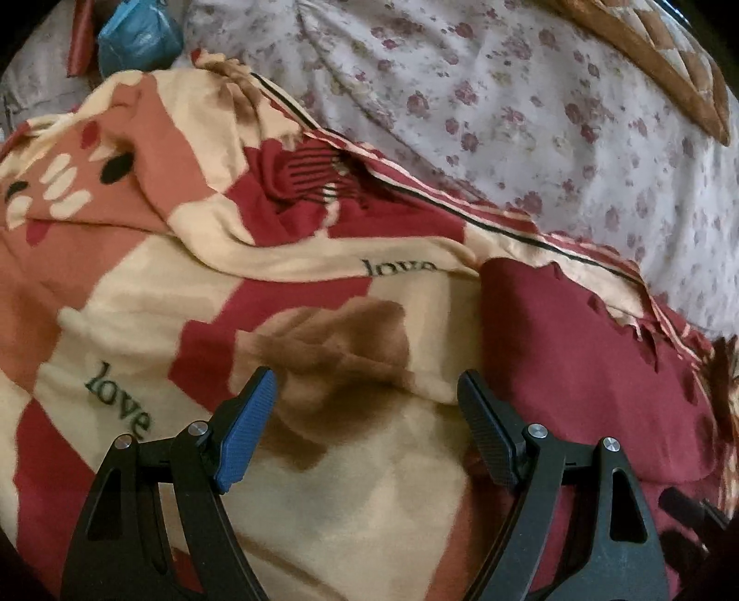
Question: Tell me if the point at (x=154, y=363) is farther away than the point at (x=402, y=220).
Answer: No.

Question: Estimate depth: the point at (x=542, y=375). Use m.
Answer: 0.125m.

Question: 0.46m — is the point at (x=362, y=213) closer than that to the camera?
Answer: Yes.

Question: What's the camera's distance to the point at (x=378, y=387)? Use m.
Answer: 0.141m.

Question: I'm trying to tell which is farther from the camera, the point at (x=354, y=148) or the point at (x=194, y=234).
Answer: The point at (x=354, y=148).

